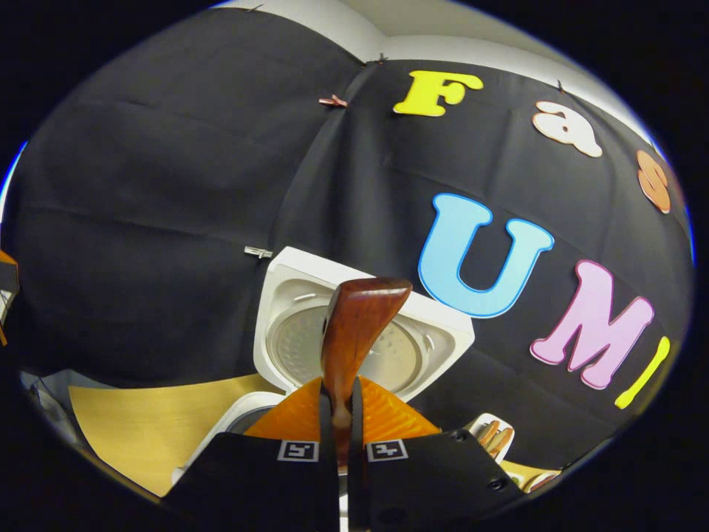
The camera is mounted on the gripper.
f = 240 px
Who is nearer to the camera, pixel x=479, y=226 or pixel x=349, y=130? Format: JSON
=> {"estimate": "pixel x=479, y=226"}
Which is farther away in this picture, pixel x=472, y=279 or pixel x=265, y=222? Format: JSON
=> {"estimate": "pixel x=265, y=222"}
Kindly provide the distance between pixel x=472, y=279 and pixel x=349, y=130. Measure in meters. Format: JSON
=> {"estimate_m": 0.686}
